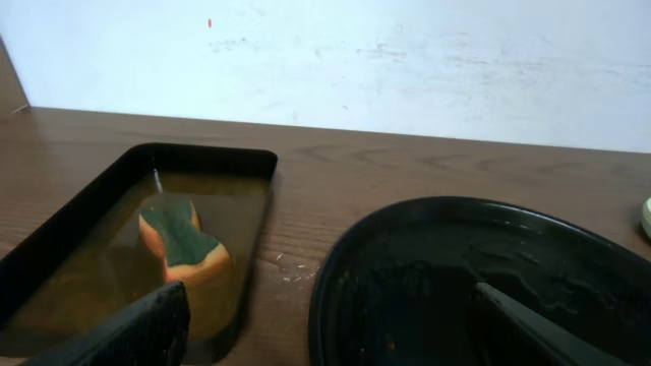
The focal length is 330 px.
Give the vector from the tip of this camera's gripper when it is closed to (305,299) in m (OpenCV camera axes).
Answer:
(-0.019, 0.068, 0.194)

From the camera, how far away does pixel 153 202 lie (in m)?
0.38

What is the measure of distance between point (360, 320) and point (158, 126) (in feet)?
1.61

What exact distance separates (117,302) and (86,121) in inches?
17.56

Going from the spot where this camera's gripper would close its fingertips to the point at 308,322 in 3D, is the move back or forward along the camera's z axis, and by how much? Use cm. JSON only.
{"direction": "forward", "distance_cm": 16.0}

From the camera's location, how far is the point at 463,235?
37.3 cm

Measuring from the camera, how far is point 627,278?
33.2 cm

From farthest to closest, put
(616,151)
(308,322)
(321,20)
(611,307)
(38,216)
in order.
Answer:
(616,151) → (321,20) → (38,216) → (611,307) → (308,322)

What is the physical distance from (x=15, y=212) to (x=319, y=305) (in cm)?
35.3

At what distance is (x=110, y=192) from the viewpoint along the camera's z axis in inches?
14.56

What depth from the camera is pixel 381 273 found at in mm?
316

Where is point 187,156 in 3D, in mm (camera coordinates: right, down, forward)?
(-185, -36, 434)

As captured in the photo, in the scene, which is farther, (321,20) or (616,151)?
(616,151)

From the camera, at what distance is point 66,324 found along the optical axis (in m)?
0.25

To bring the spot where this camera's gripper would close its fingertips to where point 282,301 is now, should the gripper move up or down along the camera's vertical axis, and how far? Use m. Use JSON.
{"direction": "down", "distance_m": 0.068}

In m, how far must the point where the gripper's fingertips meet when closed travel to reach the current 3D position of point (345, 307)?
0.20

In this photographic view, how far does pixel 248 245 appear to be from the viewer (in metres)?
0.34

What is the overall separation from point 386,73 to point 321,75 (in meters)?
0.11

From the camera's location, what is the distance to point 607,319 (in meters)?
0.29

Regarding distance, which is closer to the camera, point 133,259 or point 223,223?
point 133,259

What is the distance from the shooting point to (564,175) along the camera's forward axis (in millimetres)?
521

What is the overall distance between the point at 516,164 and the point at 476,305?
20.96 inches

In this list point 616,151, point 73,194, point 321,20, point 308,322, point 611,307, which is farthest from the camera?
point 616,151

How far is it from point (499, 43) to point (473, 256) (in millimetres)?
372

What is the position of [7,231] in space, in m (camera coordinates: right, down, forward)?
(-0.325, 0.049, 0.332)

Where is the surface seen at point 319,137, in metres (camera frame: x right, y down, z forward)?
(-0.014, -0.080, 0.578)

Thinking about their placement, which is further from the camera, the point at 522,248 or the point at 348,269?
the point at 522,248
